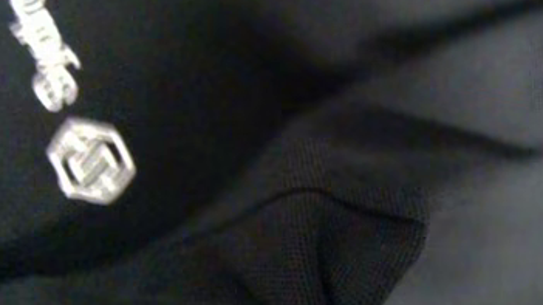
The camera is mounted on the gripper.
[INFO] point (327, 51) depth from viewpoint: 15 cm
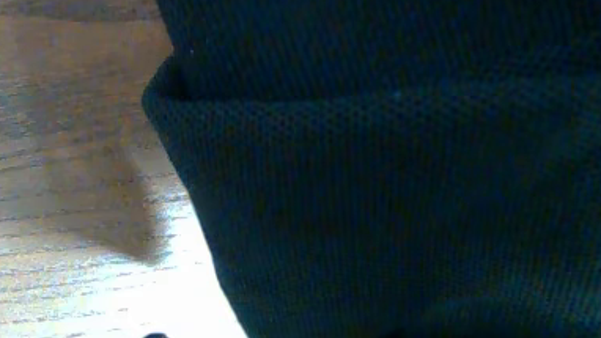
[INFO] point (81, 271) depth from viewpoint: 11 cm
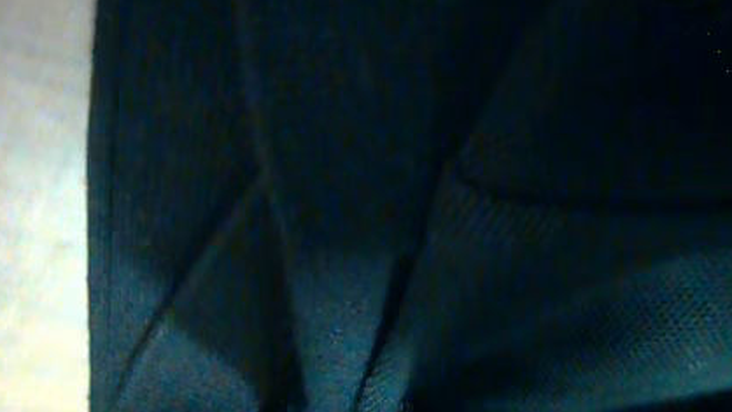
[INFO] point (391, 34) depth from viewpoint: 7 cm
